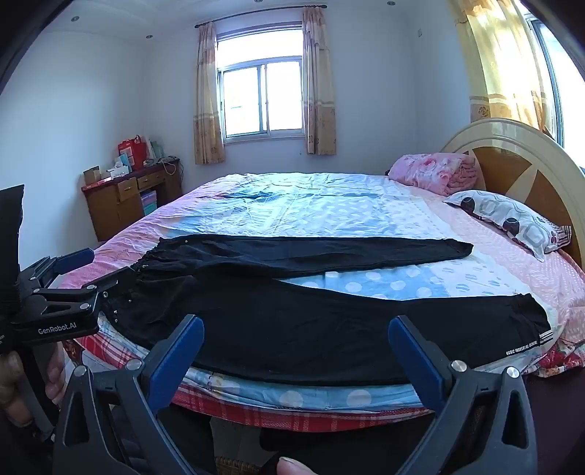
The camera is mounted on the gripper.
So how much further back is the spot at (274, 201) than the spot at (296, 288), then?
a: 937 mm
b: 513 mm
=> b
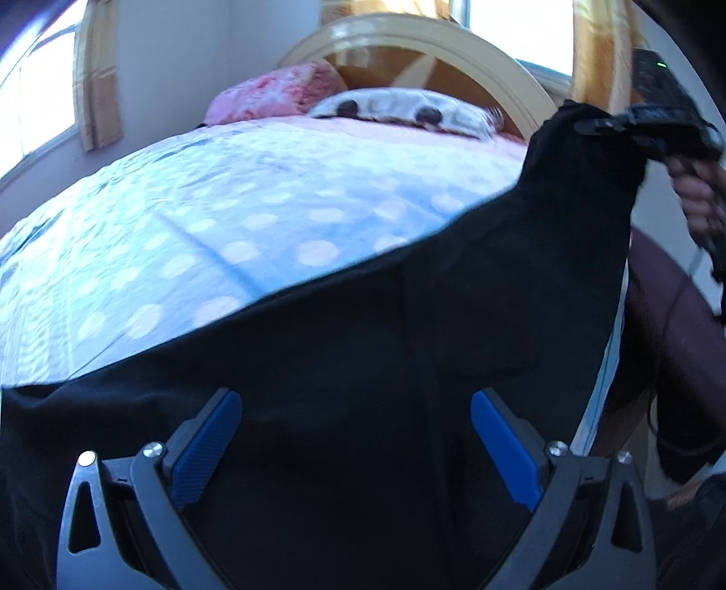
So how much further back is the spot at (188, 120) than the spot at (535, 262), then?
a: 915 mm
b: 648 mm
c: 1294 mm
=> c
